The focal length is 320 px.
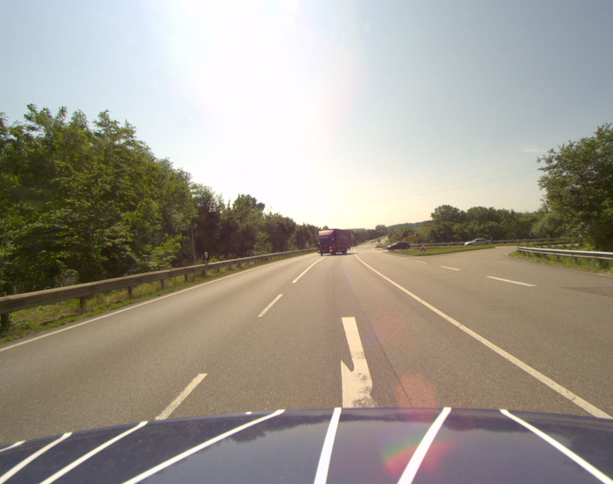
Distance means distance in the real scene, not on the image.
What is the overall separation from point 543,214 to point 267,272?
76.2 meters

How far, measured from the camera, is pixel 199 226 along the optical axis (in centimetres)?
2988

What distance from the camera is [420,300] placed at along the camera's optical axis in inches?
336

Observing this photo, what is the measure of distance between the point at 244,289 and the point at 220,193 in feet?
65.4

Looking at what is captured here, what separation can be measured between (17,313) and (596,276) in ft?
56.5

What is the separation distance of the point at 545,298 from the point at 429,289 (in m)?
3.24

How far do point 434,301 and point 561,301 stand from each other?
3093 mm

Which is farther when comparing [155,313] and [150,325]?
[155,313]

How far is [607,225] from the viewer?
60.6 feet

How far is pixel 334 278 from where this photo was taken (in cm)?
1500

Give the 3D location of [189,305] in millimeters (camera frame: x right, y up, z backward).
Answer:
(-3318, -1835, -9666)

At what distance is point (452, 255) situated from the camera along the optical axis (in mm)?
30662

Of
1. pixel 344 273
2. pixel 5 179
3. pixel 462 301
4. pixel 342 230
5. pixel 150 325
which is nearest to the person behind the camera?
pixel 150 325

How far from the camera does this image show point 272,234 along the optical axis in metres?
57.7

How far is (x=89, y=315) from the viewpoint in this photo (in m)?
8.71

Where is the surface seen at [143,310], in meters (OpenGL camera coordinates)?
(-4.32, -1.86, -9.16)

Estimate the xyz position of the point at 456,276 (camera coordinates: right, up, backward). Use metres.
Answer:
(6.49, -1.50, -13.34)

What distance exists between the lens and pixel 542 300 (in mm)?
7837

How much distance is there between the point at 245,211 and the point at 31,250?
18630 mm

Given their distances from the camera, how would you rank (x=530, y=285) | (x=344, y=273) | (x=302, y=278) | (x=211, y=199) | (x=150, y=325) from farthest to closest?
(x=211, y=199) > (x=344, y=273) > (x=302, y=278) > (x=530, y=285) > (x=150, y=325)

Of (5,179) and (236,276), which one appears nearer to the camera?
(236,276)

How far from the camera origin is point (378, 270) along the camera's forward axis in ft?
57.9
